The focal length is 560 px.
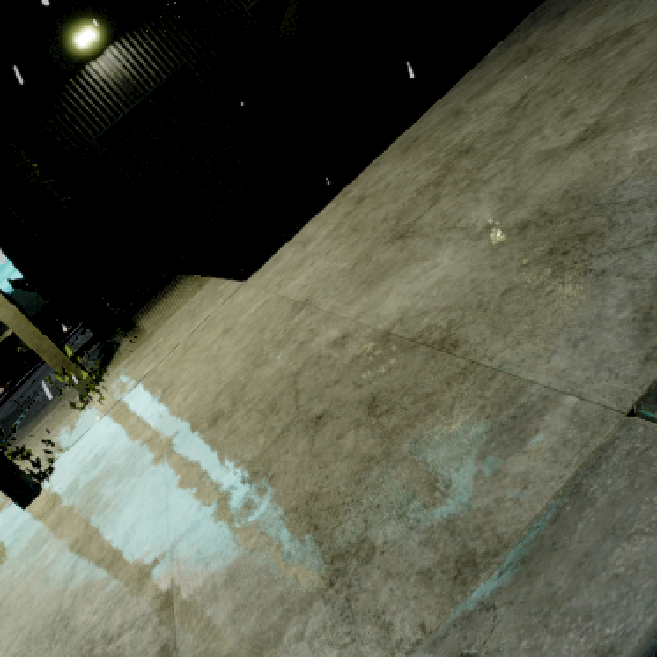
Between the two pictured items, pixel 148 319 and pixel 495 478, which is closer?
pixel 495 478

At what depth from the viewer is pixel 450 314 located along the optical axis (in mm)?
2167

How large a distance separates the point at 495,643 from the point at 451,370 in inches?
36.2

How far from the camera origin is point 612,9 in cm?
403

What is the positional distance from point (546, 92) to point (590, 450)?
301 centimetres

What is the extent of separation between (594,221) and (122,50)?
13850mm

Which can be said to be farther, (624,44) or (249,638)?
(624,44)

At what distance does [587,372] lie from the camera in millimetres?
1437

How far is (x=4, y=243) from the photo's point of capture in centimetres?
1236

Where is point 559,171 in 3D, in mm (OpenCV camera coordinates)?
(996, -690, 2483)

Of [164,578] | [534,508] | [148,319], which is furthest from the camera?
[148,319]

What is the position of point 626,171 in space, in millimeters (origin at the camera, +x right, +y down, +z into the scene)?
(1065, -572, 2072)

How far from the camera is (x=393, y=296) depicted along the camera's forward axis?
2.70m

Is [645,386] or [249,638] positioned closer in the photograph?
[645,386]

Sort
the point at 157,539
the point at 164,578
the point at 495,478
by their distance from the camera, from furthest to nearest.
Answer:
the point at 157,539 > the point at 164,578 > the point at 495,478

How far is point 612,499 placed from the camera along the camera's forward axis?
3.62ft

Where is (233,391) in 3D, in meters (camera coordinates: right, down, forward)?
(-0.57, 0.36, 3.30)

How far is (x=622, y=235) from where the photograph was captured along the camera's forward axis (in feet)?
5.85

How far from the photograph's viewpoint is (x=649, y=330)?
1403mm

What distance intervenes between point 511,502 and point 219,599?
99 centimetres

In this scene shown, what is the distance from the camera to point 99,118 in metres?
12.9

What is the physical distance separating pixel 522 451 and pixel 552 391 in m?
0.19

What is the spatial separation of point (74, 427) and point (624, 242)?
20.3 feet
